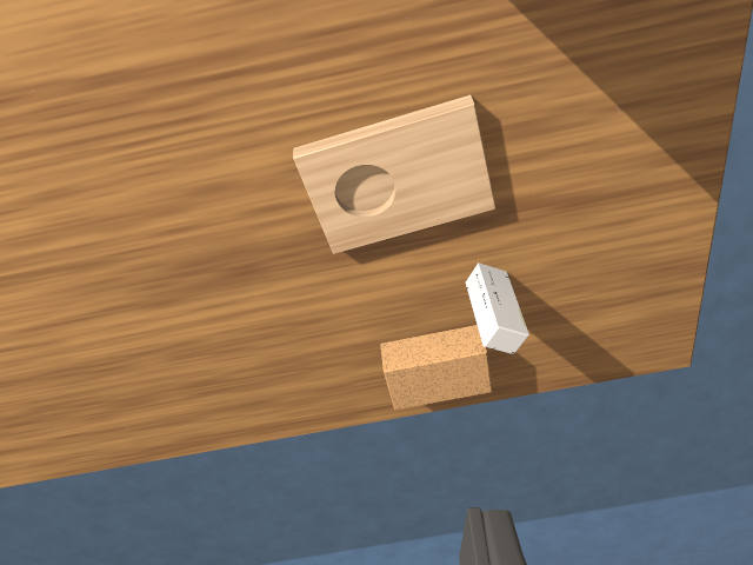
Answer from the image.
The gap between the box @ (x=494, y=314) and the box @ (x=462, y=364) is 31 mm.
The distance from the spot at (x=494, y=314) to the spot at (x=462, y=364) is 70 mm.
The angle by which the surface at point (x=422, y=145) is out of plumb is 90 degrees.
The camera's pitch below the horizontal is 50 degrees.
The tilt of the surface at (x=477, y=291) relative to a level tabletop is 90 degrees.
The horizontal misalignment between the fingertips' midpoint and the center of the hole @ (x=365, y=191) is 106 mm.
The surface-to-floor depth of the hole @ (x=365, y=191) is 7 mm.
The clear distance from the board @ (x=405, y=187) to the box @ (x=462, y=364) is 94 mm.
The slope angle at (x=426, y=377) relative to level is 0 degrees.
